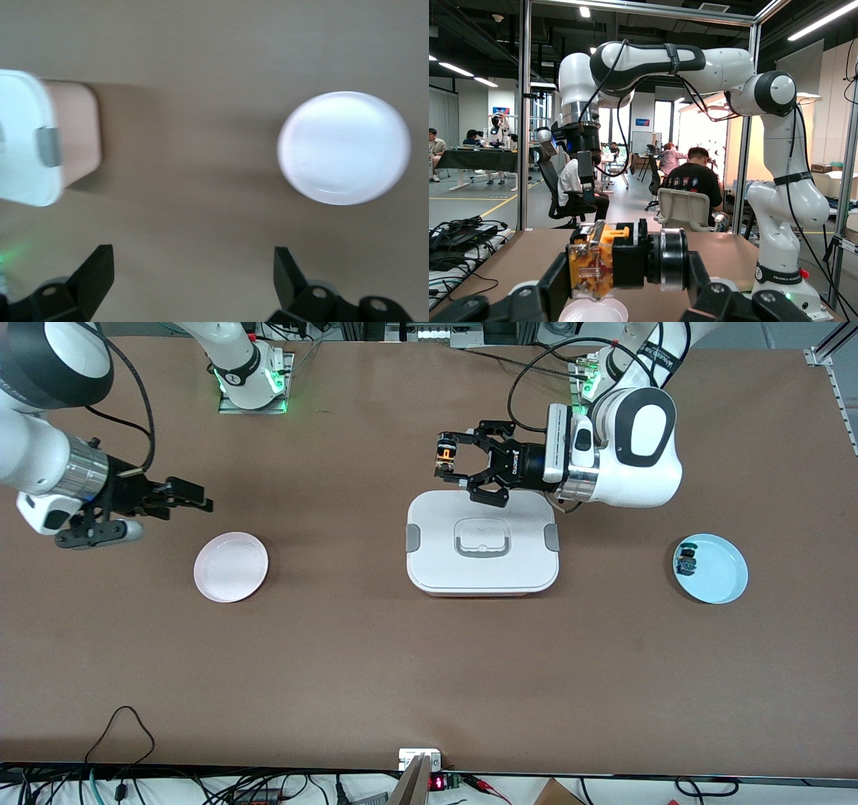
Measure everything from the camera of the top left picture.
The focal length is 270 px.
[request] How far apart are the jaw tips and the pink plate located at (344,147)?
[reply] It's 359 mm.
